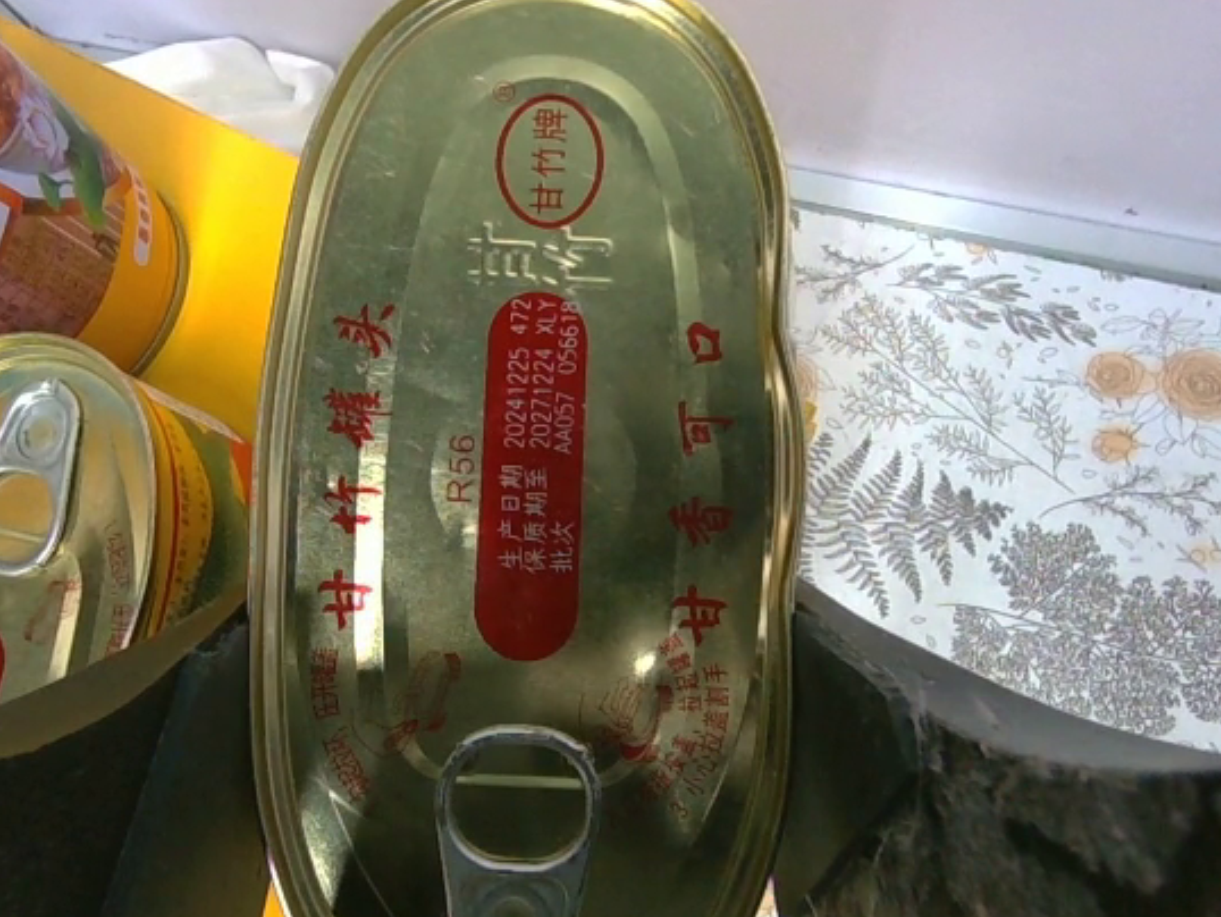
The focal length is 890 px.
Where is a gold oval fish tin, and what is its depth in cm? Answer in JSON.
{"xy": [532, 441], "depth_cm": 10.6}
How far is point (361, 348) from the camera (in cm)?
10.7
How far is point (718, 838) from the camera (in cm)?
9.9
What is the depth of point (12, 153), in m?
0.15
